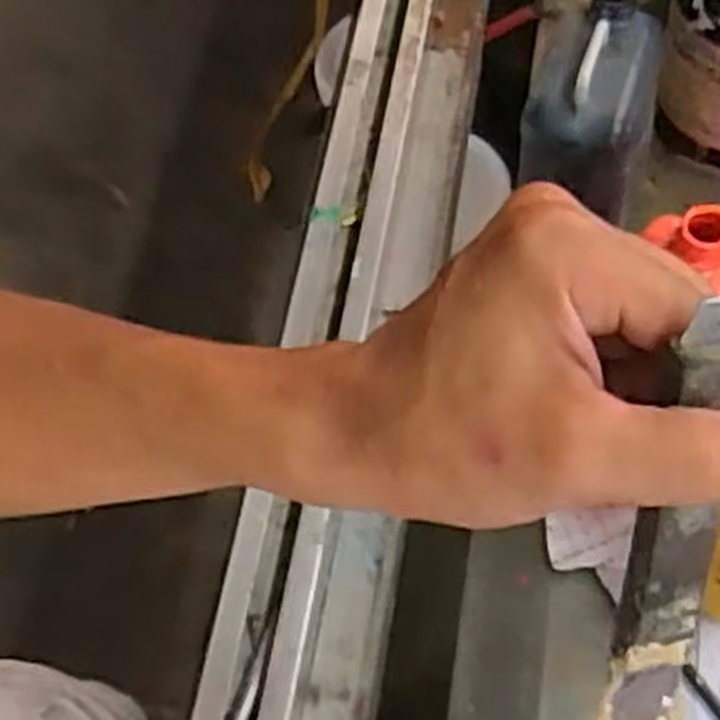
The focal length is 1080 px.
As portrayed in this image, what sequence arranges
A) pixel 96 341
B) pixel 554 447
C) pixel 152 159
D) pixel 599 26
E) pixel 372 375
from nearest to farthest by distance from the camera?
pixel 554 447 < pixel 372 375 < pixel 96 341 < pixel 599 26 < pixel 152 159

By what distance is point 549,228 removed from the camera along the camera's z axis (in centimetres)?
25.8

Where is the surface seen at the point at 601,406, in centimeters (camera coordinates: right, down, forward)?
(5.7, 1.1, 25.2)

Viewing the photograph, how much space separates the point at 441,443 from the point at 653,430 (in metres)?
0.051

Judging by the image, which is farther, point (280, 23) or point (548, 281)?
point (280, 23)

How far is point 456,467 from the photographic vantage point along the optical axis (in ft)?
0.850

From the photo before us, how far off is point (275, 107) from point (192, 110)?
0.176m

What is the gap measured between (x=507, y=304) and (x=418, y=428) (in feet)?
0.122

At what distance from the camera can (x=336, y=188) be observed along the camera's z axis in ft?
2.347

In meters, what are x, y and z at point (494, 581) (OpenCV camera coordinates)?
(0.075, 0.123, 0.593)

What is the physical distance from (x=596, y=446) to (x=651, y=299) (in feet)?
0.133

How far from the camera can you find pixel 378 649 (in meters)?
0.586

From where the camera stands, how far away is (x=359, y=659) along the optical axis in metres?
0.582

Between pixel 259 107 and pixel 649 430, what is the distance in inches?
61.06

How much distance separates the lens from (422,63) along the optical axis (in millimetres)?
778

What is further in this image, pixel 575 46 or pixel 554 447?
pixel 575 46

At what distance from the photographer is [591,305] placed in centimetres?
25.8

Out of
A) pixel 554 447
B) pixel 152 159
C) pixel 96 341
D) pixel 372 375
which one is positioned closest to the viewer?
pixel 554 447

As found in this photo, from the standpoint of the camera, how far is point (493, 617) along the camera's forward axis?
58.9 cm

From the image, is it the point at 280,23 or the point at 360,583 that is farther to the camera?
the point at 280,23

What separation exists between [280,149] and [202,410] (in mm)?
1346

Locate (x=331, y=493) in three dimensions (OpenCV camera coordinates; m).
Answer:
(-0.007, 0.035, 0.288)

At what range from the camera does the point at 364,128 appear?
0.741 m
